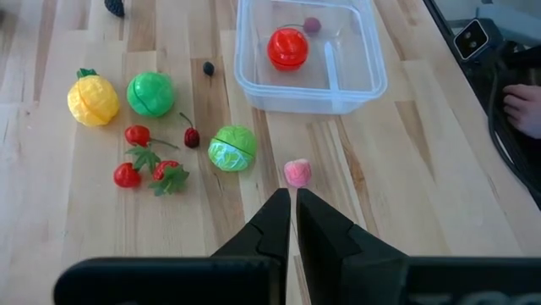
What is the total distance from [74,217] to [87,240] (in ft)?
0.093

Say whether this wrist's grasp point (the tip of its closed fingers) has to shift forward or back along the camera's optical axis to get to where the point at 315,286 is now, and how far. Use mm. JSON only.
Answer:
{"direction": "back", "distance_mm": 30}

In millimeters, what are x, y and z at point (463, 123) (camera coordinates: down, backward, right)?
(-45, -382, 269)

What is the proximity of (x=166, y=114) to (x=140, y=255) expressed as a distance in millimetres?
161

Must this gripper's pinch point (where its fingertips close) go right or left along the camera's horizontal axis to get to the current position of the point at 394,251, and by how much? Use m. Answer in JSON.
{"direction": "right", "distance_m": 0.018}

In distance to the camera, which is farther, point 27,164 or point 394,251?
point 27,164

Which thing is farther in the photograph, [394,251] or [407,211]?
[407,211]

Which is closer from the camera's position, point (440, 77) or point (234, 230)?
point (234, 230)

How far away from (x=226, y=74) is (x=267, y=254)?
33.9 centimetres

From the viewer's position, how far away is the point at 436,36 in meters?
0.447

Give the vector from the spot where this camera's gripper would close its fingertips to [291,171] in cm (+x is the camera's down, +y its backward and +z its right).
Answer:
(-0.1, -19.4, 1.0)

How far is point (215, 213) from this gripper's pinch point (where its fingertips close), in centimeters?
20.2

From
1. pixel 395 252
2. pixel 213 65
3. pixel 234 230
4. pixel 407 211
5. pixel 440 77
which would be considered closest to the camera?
pixel 395 252

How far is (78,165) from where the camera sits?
0.296 metres

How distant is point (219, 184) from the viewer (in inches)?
12.06

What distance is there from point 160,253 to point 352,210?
211 mm

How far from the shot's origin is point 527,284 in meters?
0.037

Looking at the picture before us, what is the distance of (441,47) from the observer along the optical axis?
1.437ft

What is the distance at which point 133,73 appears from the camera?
0.349 metres

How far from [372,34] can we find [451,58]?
187 mm

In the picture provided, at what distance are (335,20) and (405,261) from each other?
408 millimetres

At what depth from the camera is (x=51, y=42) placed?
0.353 meters

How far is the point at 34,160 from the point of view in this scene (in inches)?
11.50

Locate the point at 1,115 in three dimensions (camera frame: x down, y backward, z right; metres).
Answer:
(-0.045, -0.307, -0.307)

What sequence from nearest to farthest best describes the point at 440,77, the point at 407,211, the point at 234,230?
1. the point at 234,230
2. the point at 407,211
3. the point at 440,77

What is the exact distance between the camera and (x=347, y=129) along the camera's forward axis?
0.355m

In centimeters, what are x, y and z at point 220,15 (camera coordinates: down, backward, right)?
(-20.8, -40.7, -7.9)
